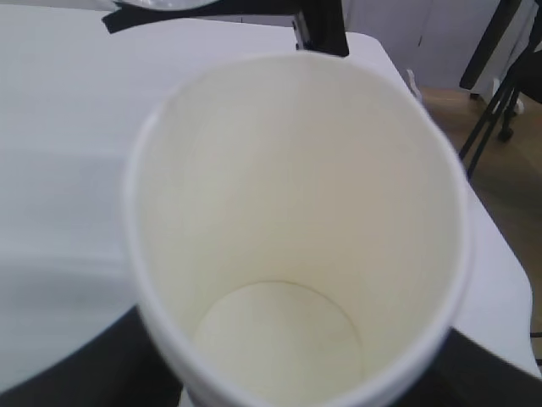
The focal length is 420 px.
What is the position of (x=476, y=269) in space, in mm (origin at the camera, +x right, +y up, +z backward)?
(115, -44, -234)

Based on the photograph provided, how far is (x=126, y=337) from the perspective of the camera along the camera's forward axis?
68 millimetres

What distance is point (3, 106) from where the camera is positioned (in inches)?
12.36

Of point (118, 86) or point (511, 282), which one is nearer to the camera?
point (511, 282)

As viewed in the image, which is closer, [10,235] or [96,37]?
[10,235]

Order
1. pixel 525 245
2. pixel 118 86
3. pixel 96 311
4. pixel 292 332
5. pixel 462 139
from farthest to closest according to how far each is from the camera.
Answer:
1. pixel 462 139
2. pixel 525 245
3. pixel 118 86
4. pixel 96 311
5. pixel 292 332

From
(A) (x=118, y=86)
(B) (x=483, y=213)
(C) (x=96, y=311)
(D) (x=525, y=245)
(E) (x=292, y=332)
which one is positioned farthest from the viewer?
(D) (x=525, y=245)

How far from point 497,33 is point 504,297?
1031mm

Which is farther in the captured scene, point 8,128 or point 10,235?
point 8,128

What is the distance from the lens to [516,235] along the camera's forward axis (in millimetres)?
1123

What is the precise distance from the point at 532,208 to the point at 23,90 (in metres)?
1.306

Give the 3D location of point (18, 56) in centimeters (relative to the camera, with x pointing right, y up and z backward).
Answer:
(-22.7, 12.0, -37.8)

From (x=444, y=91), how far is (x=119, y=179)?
163.2 cm

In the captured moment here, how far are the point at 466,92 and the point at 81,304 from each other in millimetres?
1788

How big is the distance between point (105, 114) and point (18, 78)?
0.092 m

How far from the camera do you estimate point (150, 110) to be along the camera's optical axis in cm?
33.3

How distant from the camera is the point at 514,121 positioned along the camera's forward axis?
5.300 ft

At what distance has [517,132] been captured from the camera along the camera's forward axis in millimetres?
1550

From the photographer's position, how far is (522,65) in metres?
1.077

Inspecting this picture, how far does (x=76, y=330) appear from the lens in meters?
0.183

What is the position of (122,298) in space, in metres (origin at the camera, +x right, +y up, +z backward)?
(-0.070, -0.051, -0.197)

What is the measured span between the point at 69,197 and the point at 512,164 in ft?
4.807

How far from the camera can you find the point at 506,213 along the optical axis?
1.189 m
